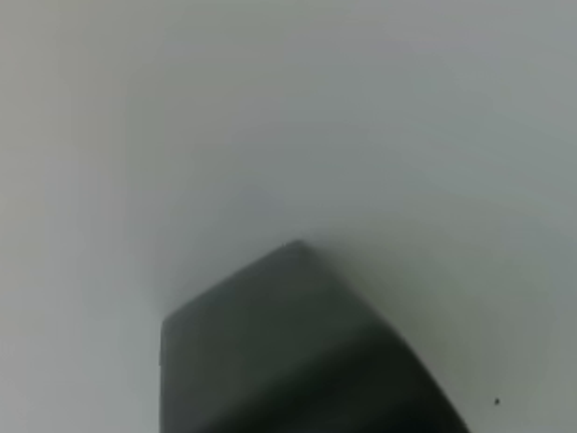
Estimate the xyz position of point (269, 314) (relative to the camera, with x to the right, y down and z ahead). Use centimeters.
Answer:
(-0.3, 1.6, 18.1)

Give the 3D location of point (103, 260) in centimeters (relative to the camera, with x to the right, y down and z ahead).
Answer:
(-3.5, 0.8, 21.9)

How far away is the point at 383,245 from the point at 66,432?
0.071 meters

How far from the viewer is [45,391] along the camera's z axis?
220 mm

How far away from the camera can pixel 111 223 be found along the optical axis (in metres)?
0.219

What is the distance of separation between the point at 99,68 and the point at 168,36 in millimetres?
14

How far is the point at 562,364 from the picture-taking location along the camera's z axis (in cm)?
23.3

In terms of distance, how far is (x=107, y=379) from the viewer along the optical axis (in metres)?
0.221

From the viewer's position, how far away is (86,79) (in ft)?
0.708

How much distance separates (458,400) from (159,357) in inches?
2.42

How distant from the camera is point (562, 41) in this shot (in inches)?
8.94

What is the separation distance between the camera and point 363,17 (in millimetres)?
221

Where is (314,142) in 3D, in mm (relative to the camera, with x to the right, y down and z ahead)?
(5, -14, 222)

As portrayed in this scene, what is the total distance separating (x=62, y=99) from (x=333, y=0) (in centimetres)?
5.3

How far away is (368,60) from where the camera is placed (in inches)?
8.75

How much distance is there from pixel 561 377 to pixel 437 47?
73 mm

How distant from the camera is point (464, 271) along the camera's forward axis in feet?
0.750

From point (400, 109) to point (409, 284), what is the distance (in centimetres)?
3.5
